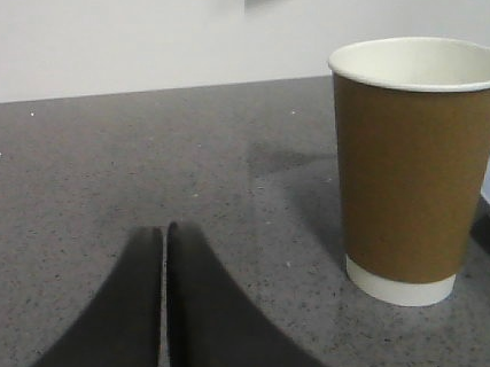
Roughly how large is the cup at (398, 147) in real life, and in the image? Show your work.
Real size ≈ 14.7 cm
Edge pixels: (359, 286), (430, 38)
Apparent size = √((430 − 359)² + (286 − 38)²) = 258 px
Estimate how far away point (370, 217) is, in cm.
30.6
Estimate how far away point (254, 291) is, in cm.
32.0
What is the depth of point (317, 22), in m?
0.680
